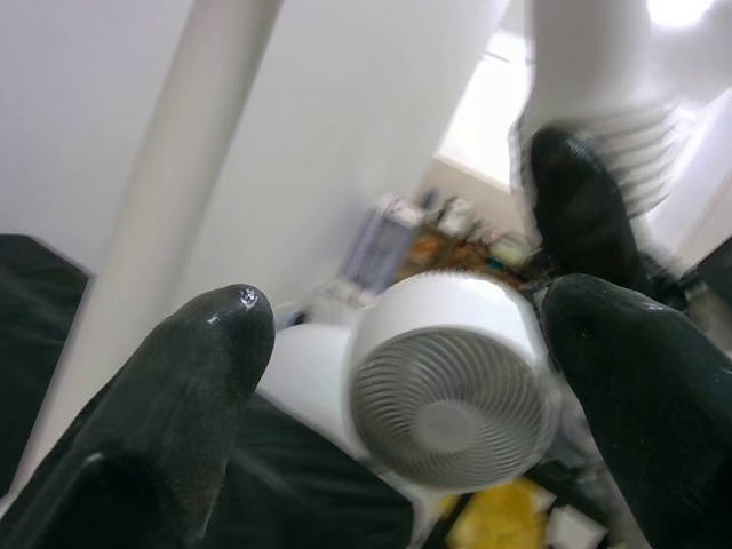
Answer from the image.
The distance from the camera to the surface at (203, 345) is 72mm.
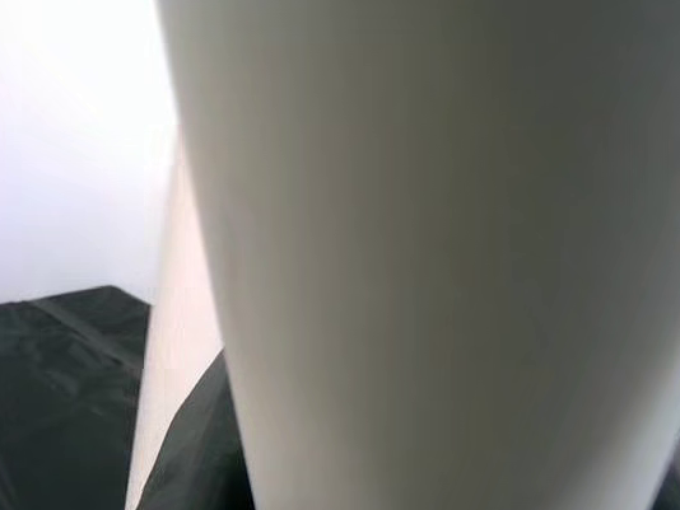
The distance from the camera to the surface at (1, 319) is 493mm.
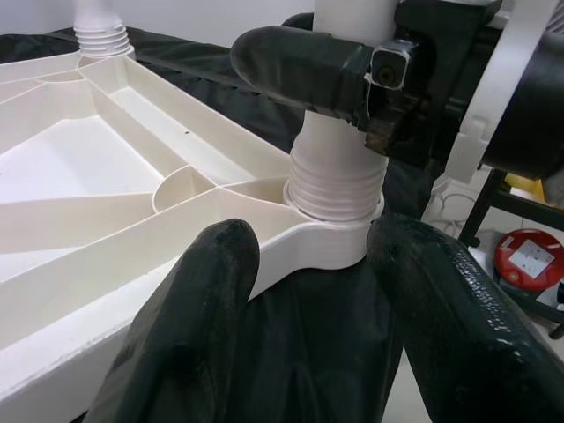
The distance from the camera to the surface at (434, 63) is 105mm.
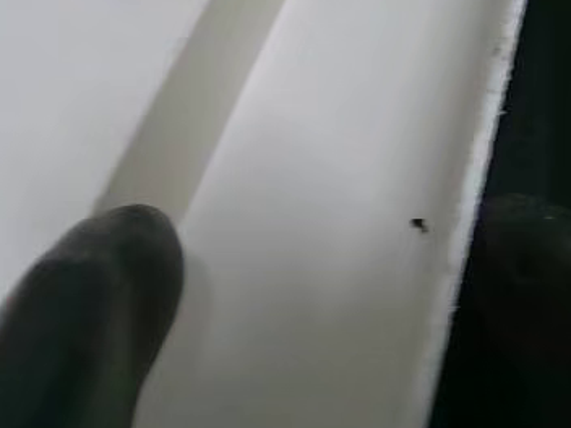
The distance from the camera to the surface at (427, 187) is 123mm.
